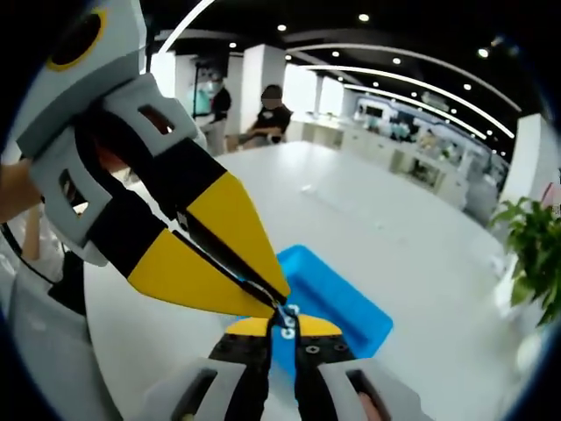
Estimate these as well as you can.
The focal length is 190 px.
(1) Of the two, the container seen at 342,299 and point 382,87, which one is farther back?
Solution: Point 382,87.
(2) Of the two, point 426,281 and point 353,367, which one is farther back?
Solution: Point 426,281.
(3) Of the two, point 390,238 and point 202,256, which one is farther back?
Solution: Point 390,238.
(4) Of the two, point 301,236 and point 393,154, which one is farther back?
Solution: Point 393,154.
